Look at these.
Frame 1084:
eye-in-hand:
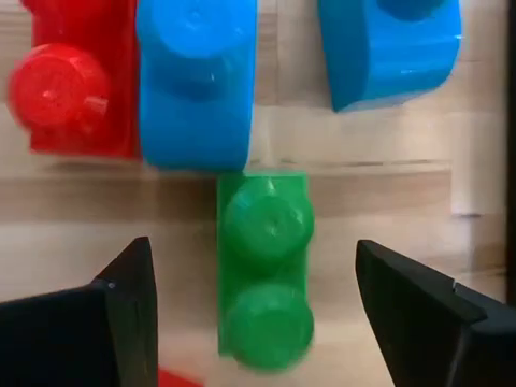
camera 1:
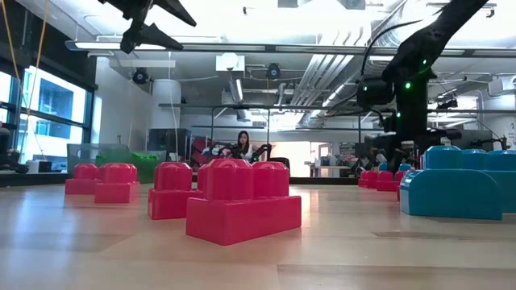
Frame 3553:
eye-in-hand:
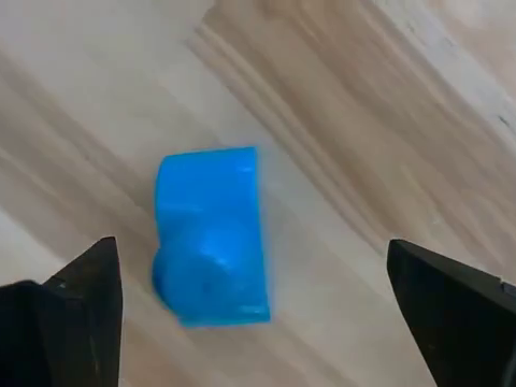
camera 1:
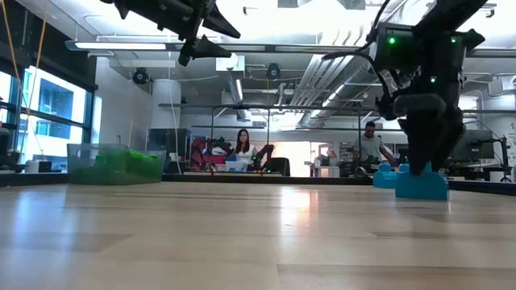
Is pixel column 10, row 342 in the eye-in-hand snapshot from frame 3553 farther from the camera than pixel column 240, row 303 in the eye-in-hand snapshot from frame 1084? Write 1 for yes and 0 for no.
0
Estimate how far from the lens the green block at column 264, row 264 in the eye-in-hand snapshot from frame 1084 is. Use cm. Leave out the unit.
10
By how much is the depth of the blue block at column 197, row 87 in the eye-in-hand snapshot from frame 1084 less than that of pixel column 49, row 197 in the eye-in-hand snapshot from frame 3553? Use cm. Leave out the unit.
6
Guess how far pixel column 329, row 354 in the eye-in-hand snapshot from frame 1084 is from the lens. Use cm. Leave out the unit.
14
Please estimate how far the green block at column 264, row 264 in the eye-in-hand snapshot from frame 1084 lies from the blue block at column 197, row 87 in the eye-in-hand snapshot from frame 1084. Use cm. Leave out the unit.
5
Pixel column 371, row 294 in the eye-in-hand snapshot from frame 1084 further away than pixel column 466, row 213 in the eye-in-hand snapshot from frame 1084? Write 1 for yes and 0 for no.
0
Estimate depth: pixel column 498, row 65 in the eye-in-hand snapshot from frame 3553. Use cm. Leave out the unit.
13
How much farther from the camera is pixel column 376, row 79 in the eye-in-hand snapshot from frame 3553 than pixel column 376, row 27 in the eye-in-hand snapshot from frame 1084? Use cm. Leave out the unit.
3
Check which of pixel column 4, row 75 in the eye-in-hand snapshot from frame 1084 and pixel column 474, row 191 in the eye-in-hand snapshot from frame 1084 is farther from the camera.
pixel column 474, row 191 in the eye-in-hand snapshot from frame 1084
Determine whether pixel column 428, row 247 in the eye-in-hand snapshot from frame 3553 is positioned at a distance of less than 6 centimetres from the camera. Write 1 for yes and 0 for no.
0
